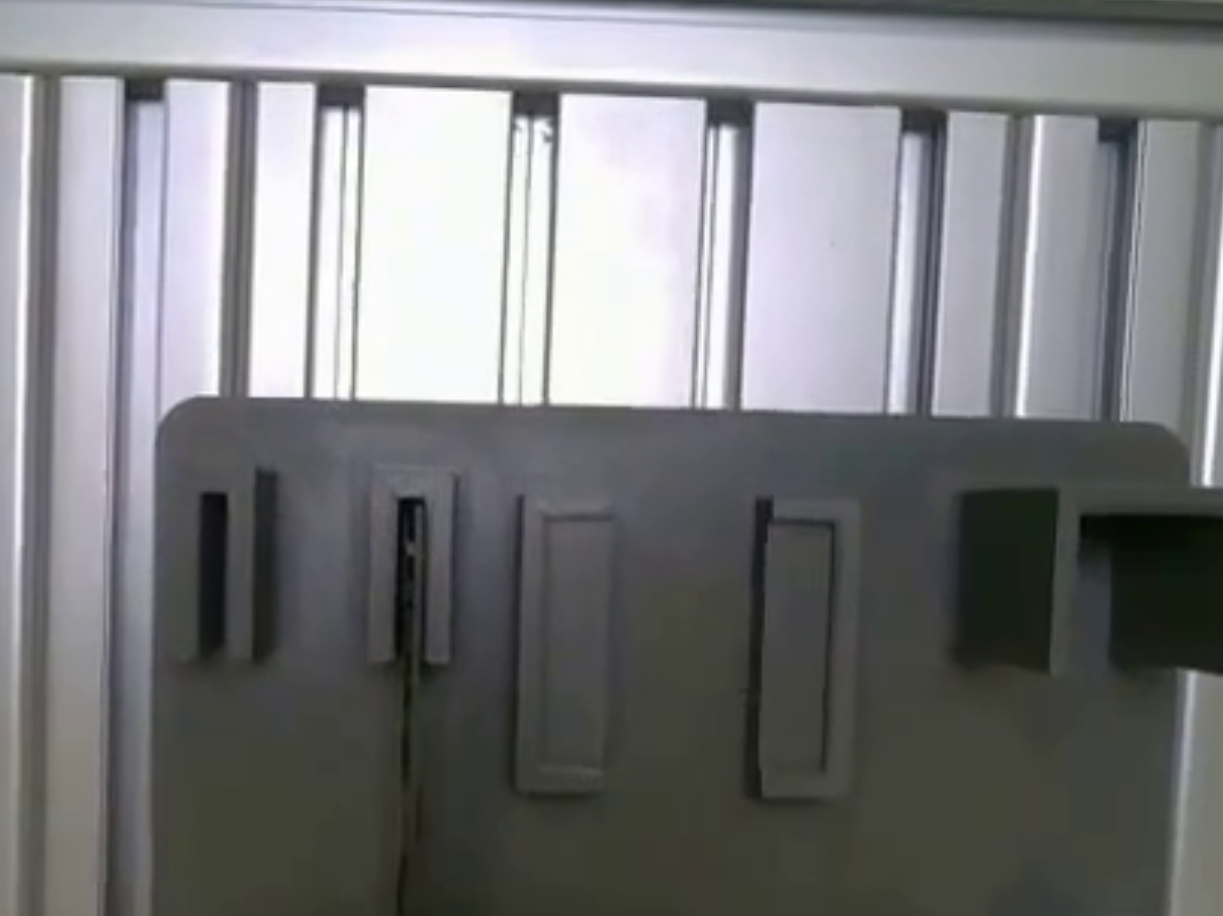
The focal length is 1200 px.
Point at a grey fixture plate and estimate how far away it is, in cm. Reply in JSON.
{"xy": [966, 805], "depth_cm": 24.1}
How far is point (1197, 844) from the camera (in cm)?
24.9
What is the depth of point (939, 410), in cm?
24.4
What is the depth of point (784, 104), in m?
0.242
